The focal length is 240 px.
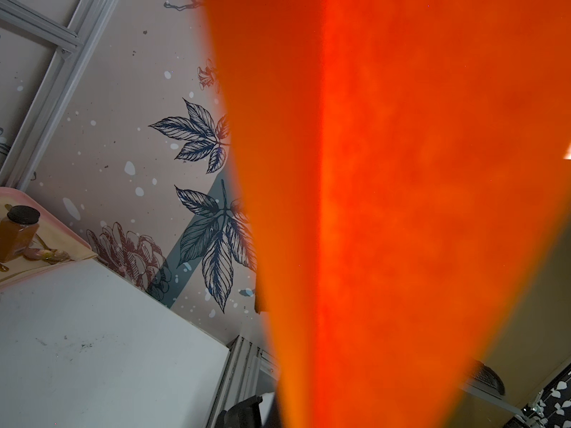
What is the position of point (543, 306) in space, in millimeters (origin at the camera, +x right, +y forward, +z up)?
(870, 753, -292)

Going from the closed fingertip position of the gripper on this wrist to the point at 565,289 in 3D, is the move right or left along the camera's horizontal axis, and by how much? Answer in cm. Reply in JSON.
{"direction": "right", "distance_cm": 92.4}

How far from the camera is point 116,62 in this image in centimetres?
62.4

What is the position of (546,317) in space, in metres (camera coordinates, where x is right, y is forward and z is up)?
(0.891, 0.761, -0.331)

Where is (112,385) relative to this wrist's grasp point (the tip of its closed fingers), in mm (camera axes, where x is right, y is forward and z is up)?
(-331, 387, -254)

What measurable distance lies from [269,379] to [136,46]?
30.77 inches

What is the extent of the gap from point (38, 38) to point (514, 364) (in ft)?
5.324

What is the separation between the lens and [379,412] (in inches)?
5.43

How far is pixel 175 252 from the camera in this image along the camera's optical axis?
2.392ft

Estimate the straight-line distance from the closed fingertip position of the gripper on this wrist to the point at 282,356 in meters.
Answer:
0.041

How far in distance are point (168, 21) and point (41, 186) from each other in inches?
21.50

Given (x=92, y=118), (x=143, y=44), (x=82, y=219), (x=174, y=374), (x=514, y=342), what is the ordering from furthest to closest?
1. (x=514, y=342)
2. (x=82, y=219)
3. (x=92, y=118)
4. (x=143, y=44)
5. (x=174, y=374)

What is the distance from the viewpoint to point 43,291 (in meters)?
0.543

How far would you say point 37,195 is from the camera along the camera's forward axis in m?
0.714

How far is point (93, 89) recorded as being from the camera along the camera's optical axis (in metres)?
0.642

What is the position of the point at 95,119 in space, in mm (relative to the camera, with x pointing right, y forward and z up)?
(-493, 658, 233)

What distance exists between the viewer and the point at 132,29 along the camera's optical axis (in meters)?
0.604

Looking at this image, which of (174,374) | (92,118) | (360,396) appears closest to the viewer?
(360,396)

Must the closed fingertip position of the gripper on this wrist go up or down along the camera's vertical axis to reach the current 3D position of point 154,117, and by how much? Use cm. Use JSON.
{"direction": "up", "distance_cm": 28.4}

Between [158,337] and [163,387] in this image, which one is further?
[158,337]

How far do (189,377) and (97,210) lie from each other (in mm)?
493

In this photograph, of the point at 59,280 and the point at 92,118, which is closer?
the point at 59,280

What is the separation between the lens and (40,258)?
23.07 inches

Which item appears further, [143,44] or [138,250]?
[138,250]

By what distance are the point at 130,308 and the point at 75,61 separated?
583 millimetres

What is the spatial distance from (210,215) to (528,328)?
3.637 ft

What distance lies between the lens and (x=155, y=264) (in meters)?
0.740
